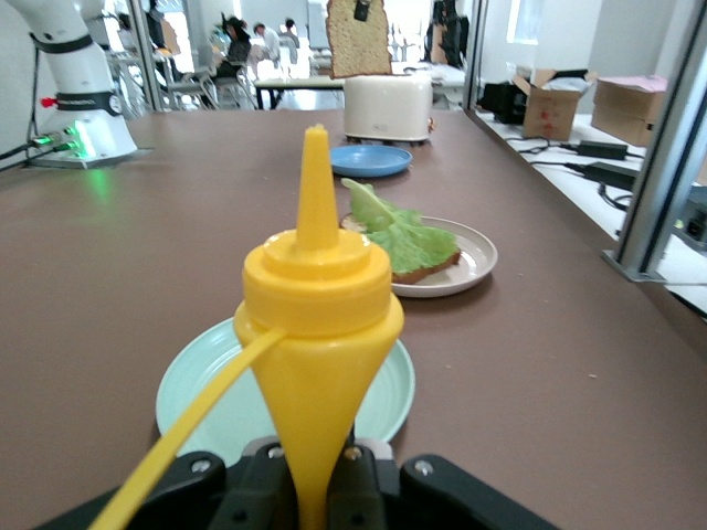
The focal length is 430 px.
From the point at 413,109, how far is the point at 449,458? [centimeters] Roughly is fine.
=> 93
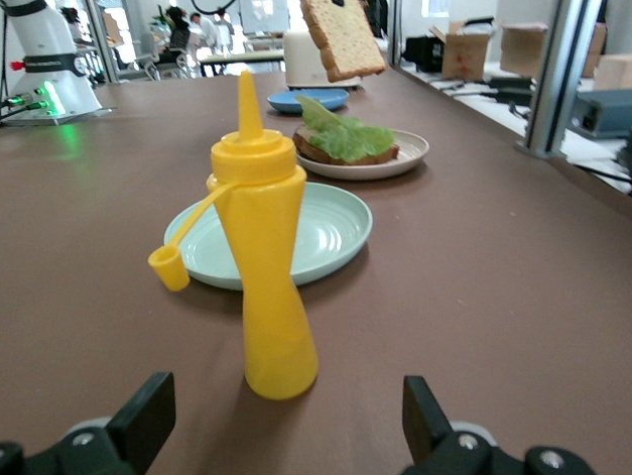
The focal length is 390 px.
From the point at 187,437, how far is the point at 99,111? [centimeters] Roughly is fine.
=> 108
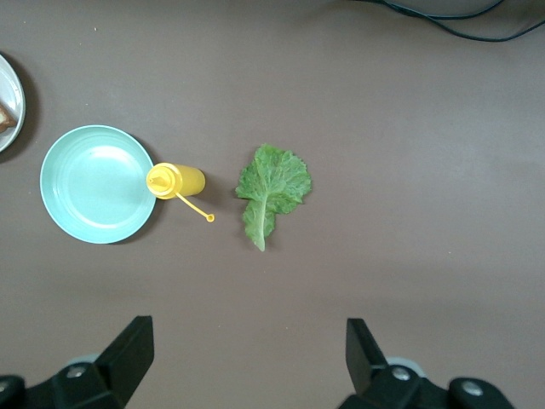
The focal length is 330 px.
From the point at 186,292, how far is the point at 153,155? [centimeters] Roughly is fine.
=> 25
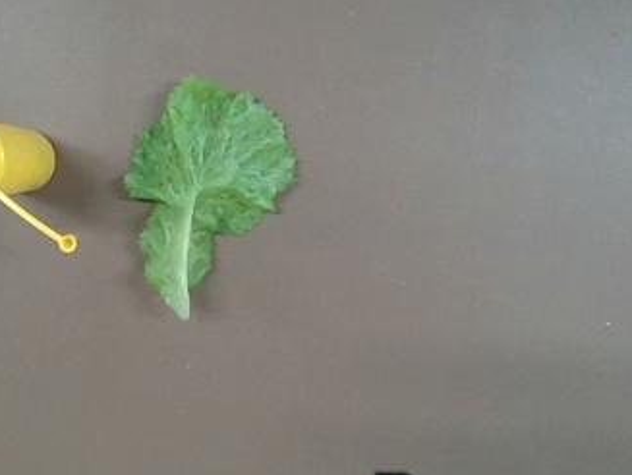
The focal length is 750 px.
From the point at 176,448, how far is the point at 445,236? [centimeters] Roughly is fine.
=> 27
